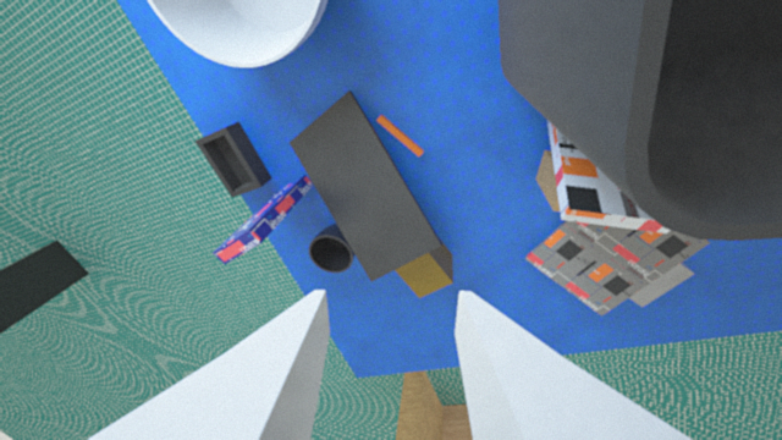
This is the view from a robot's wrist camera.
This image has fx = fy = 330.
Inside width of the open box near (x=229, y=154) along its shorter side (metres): 0.038 m
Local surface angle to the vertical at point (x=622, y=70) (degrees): 0 degrees
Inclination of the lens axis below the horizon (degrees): 59 degrees
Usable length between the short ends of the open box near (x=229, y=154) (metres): 0.072 m
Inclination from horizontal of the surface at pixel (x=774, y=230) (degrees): 0 degrees
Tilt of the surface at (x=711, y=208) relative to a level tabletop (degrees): 90 degrees
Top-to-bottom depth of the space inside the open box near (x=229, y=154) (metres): 0.025 m
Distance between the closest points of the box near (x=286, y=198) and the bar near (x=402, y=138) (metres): 0.133 m
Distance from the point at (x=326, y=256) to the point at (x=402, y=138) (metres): 0.209 m
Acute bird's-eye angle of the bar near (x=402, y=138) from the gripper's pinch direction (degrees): 39 degrees
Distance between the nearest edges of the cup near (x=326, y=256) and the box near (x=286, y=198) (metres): 0.055 m
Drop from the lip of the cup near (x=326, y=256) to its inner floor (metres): 0.048 m
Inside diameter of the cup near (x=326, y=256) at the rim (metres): 0.059 m
